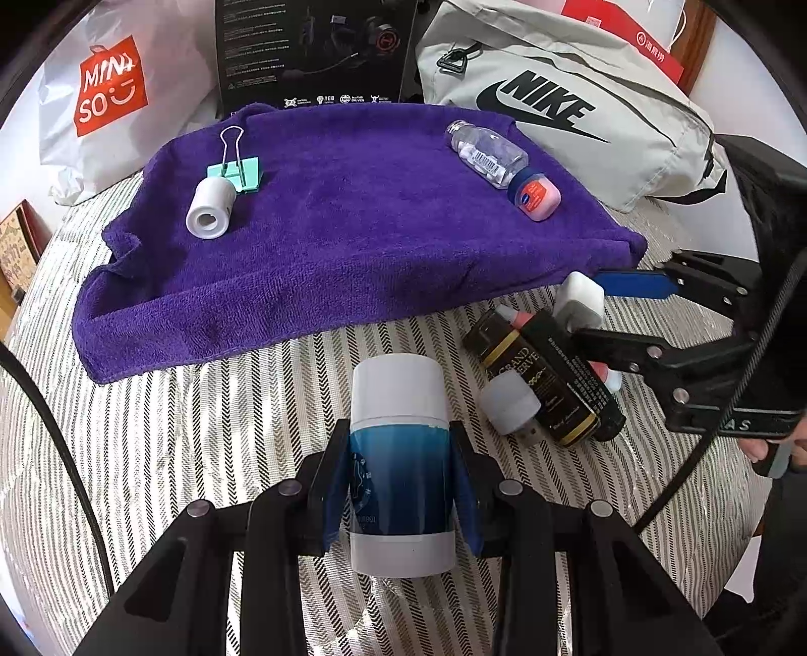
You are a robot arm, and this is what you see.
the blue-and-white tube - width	1.2 inches
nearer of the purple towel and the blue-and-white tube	The blue-and-white tube
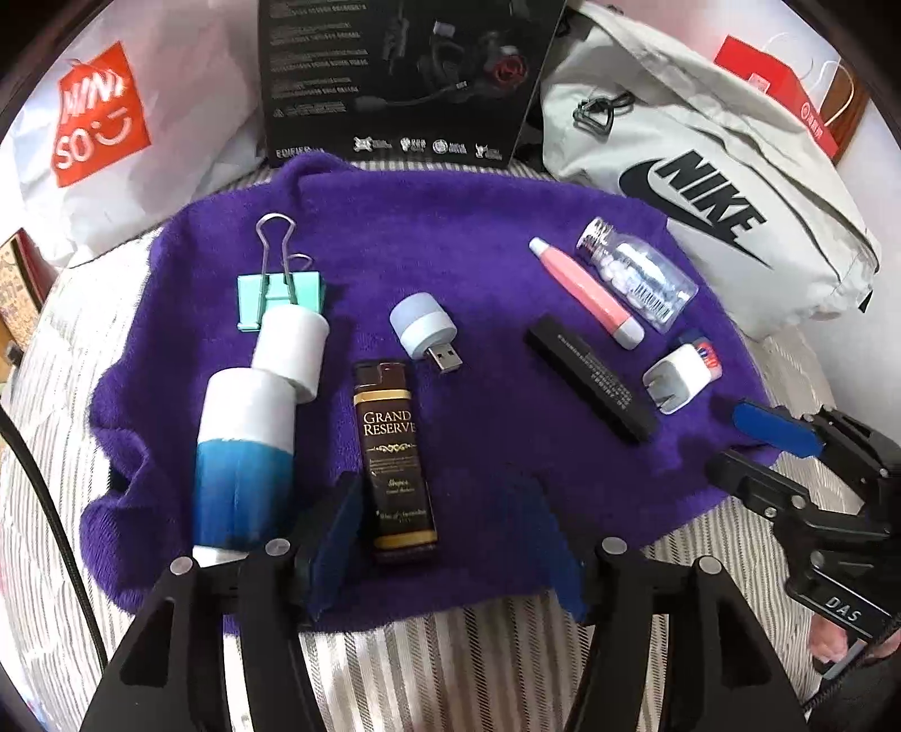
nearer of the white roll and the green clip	The white roll
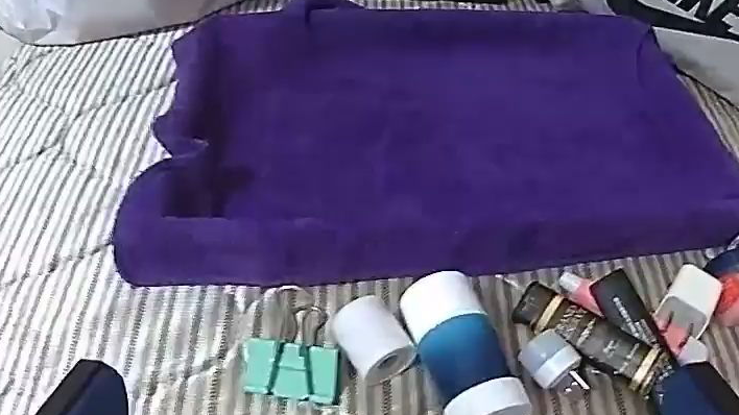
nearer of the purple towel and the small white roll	The small white roll
